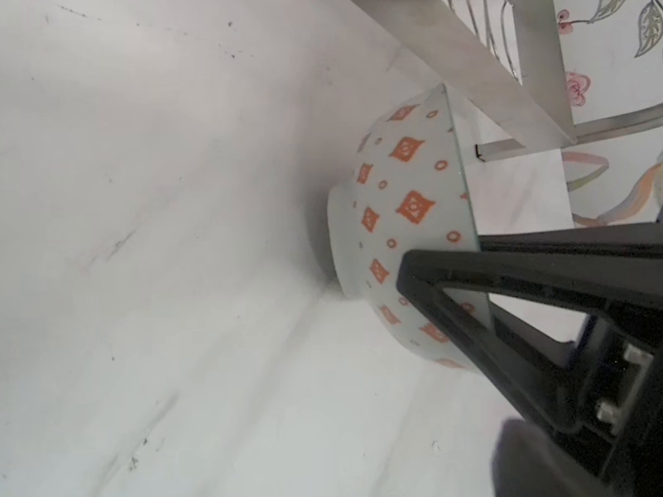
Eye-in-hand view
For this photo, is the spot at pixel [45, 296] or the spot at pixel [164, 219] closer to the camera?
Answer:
spot at pixel [45, 296]
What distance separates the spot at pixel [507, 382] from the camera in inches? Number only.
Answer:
8.1
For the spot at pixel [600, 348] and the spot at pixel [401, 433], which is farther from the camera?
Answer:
spot at pixel [401, 433]
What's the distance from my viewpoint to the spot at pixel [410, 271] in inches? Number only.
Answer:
8.3
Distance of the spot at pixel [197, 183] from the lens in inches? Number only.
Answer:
8.1
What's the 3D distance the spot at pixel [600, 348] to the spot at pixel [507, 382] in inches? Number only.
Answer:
1.2
